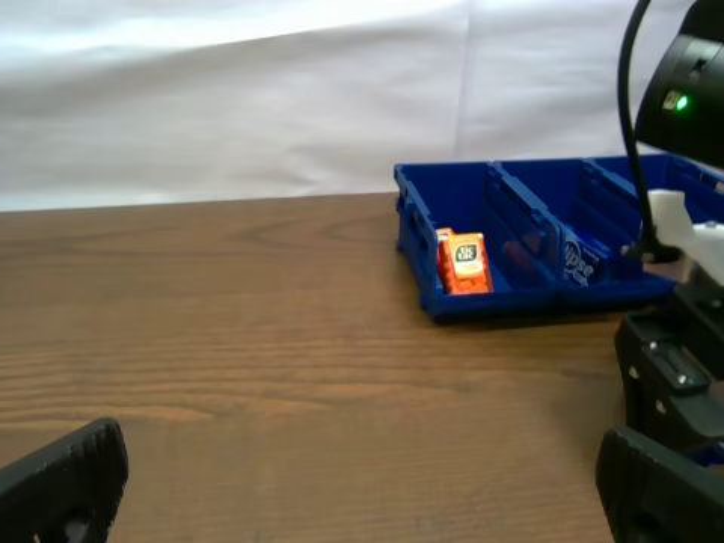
Estimate how far from the lens the spot at <417, 261> is. I need it in centimeters. Roughly is fine. Just the number.
43

Determine the distance from the spot at <312, 475> to the spot at <637, 495>. I need it in centimeters. Roughly is fine. Just the number.
23

Is the spot at <637, 495> nearer the camera than the spot at <312, 475>, or is it the reverse?
spot at <637, 495>

Which sits in front relative to the camera, the spot at <29, 329> or the spot at <587, 195>?
spot at <29, 329>

Along the viewing direction, how far away is the spot at <638, 510> (centimeters)? Roughly is fine. Just the number.
8

